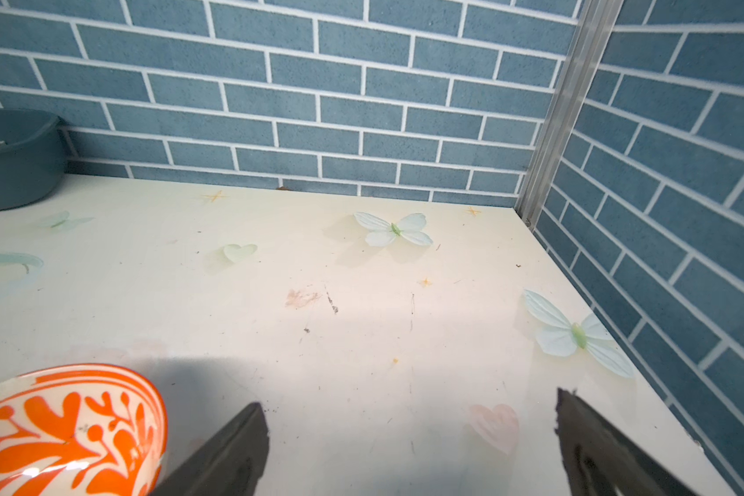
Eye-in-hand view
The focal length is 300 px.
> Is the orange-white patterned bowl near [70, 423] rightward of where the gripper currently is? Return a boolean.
false
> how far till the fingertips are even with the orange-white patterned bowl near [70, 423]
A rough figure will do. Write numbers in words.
four centimetres
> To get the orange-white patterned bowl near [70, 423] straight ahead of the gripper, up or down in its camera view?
down
